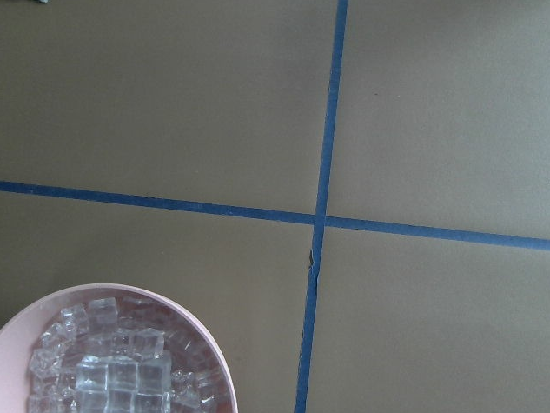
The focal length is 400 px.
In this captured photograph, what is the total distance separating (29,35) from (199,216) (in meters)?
0.266

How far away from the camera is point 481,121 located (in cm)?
40.1

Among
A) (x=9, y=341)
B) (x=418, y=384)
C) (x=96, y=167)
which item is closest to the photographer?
(x=9, y=341)

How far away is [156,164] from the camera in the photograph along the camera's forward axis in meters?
0.405

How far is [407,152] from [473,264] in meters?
0.126

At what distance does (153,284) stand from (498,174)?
1.169 ft

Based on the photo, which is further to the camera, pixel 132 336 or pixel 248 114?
pixel 248 114

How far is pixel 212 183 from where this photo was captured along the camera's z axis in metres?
0.402

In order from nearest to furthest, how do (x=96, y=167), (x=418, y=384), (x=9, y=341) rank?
1. (x=9, y=341)
2. (x=418, y=384)
3. (x=96, y=167)

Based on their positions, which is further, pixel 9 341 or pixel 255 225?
pixel 255 225

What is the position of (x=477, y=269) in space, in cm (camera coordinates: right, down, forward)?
(19.6, 6.1, 38.9)

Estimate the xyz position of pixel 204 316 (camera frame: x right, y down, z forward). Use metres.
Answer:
(-0.068, 0.107, 0.389)

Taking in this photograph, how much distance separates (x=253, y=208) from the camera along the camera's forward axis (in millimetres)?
399

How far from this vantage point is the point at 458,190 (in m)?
0.395

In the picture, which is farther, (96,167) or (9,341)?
(96,167)

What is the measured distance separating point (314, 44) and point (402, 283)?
256mm

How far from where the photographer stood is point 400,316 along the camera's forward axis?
0.386 meters

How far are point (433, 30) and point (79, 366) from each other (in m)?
0.455

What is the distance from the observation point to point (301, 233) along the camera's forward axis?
1.298 ft

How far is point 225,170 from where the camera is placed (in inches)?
15.87

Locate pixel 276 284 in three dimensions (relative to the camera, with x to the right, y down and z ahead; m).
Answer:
(0.002, 0.076, 0.391)

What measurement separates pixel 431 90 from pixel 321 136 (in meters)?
0.120

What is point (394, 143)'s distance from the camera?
40.1 centimetres
